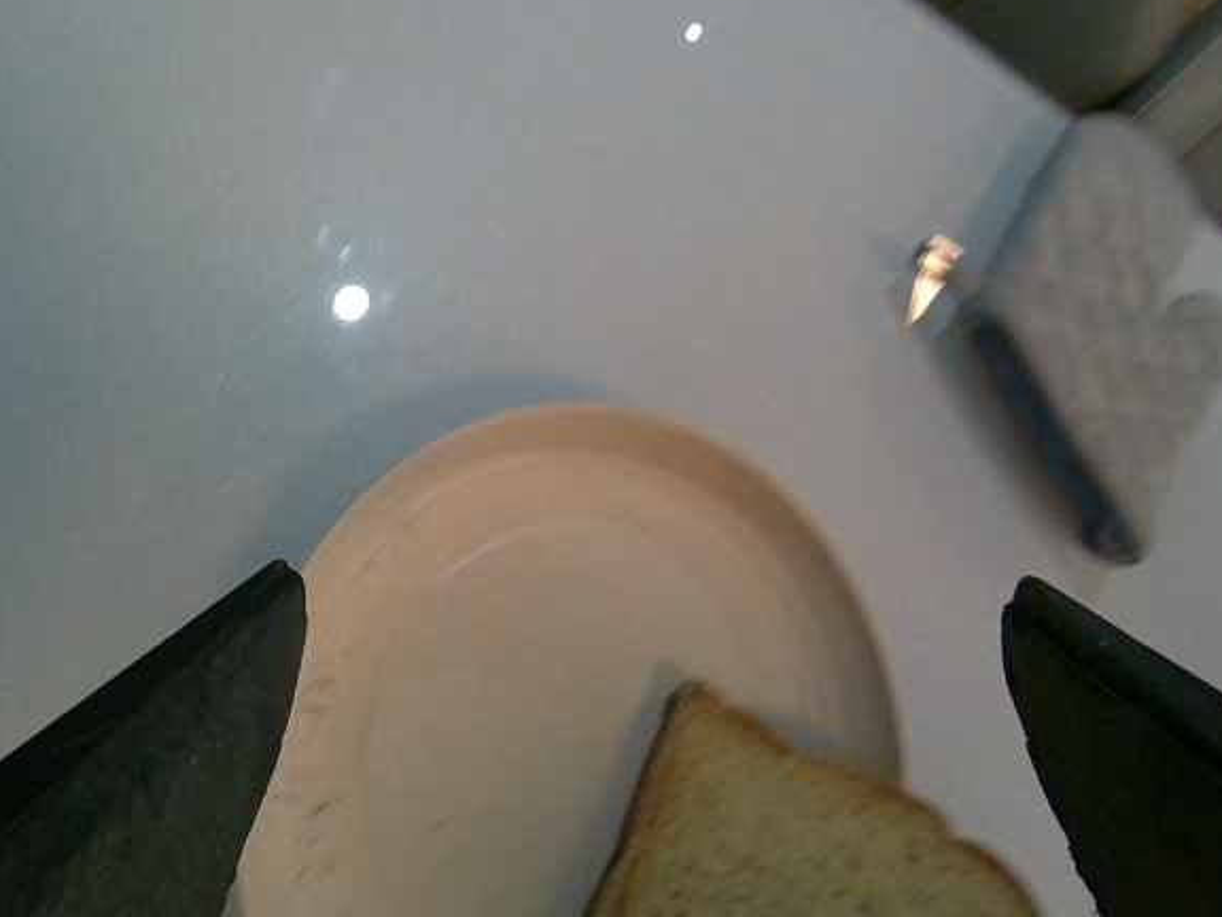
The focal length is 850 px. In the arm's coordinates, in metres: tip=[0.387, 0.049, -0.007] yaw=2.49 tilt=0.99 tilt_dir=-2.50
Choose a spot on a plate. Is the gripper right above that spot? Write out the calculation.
Plate: pixel (533, 623)
Where the gripper would land: (357, 707)
Offset right in the image ≈ 0.057 m
Offset up in the image ≈ 0.031 m
Image right, in the arm's axes = (cos(yaw), sin(yaw)) = (cos(2.49), sin(2.49)) = (-0.795, 0.606)
Image up, in the arm's axes = (-sin(yaw), cos(yaw)) = (-0.606, -0.795)
Move = offset right × image right + offset up × image up = 0.057 × (-0.795, 0.606) + 0.031 × (-0.606, -0.795) = (-0.064, 0.010) m
New position = tip + move = (0.387, 0.049) + (-0.064, 0.010) = (0.323, 0.059) m
Distance to move = √((-0.064)² + 0.010²) = 0.065 m
Lined up (within 0.02 m)? 0.065 ≥ 0.02, so no
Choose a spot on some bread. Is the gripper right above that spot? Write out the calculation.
Bread: pixel (786, 841)
Where the gripper would land: (357, 707)
Offset right in the image ≈ 0.126 m
Offset up in the image ≈ -0.035 m
Image right, in the arm's axes = (cos(yaw), sin(yaw)) = (cos(2.49), sin(2.49)) = (-0.795, 0.606)
Image up, in the arm's axes = (-sin(yaw), cos(yaw)) = (-0.606, -0.795)
Move = offset right × image right + offset up × image up = 0.126 × (-0.795, 0.606) + (-0.035) × (-0.606, -0.795) = (-0.079, 0.104) m
New position = tip + move = (0.387, 0.049) + (-0.079, 0.104) = (0.308, 0.153) m
Distance to move = √((-0.079)² + 0.104²) = 0.131 m
Lined up (within 0.02 m)? 0.131 ≥ 0.02, so no
